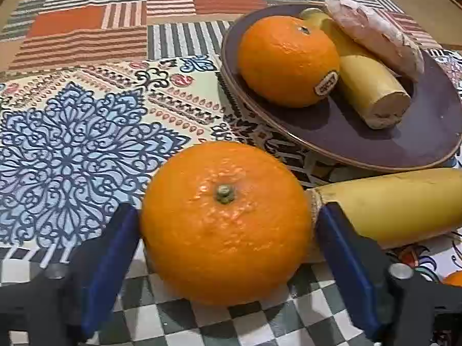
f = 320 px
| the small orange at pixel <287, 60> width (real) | 6.1 cm |
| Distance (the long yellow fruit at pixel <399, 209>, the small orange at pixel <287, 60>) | 9.7 cm |
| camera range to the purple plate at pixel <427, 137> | 18.8 cm |
